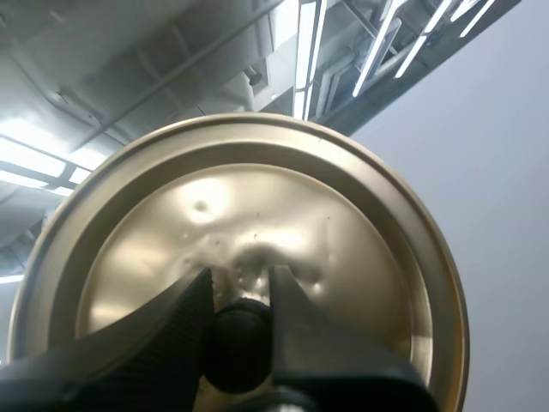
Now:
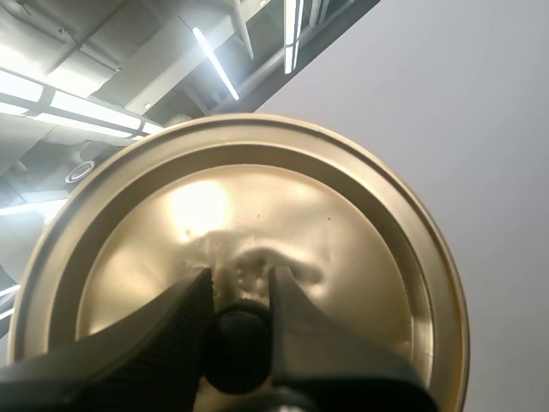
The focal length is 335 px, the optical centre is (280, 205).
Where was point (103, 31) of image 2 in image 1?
[128, 117]
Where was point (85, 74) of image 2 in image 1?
[105, 153]
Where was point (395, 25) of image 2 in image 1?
[393, 132]
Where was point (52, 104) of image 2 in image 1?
[71, 179]
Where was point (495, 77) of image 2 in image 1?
[489, 181]
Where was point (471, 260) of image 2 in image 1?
[483, 364]
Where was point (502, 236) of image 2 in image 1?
[513, 338]
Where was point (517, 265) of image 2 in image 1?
[535, 373]
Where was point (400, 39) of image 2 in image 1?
[398, 144]
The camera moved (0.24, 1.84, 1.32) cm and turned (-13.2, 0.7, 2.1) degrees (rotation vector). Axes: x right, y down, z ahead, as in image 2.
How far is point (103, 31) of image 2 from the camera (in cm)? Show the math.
In image 1: (128, 117)
Lens distortion: small
With the camera's turn undone = (128, 117) rotated by (13.2, -0.7, -2.1) degrees = (104, 33)
Shift in y = 33 - 31 = 2 px, too small to triangulate
Depth ~ 199.2 cm
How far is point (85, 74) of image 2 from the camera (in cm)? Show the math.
In image 1: (105, 153)
Lens distortion: small
With the camera's turn undone = (105, 153) rotated by (13.2, -0.7, -2.1) degrees = (85, 76)
Shift in y = 76 - 74 = 2 px, too small to triangulate
Depth ~ 219.5 cm
